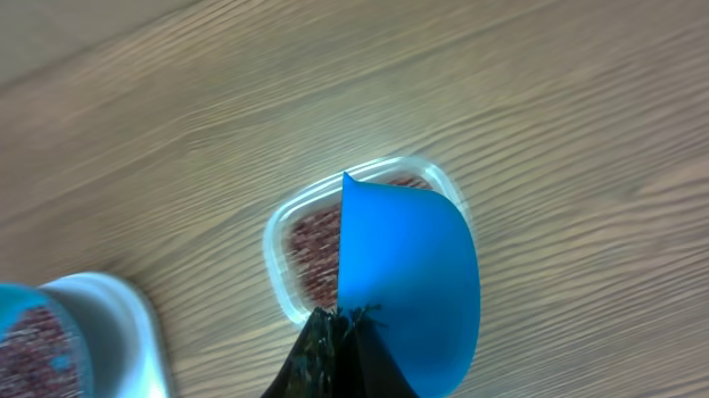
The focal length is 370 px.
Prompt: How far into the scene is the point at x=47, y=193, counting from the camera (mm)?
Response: The point at x=47, y=193 sits about 407 millimetres away.

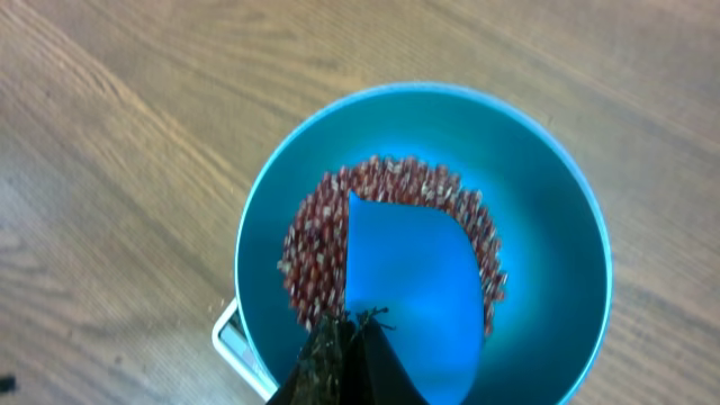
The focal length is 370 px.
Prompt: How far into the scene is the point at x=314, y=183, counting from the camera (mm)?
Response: The point at x=314, y=183 sits about 215 millimetres away.

